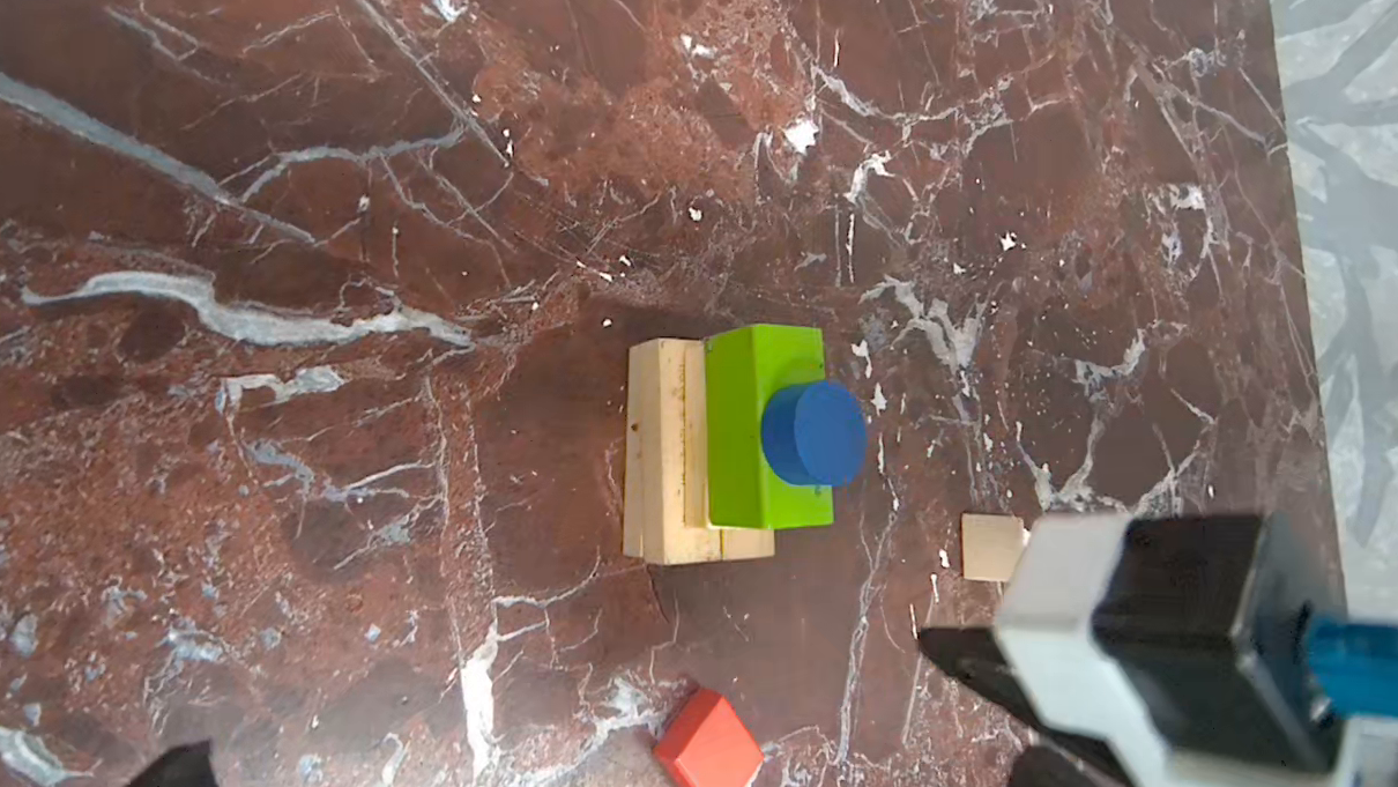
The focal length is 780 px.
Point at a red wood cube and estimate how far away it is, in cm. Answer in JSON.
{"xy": [706, 751], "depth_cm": 28.7}
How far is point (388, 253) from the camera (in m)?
0.266
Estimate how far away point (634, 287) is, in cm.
31.4
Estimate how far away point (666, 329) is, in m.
0.320
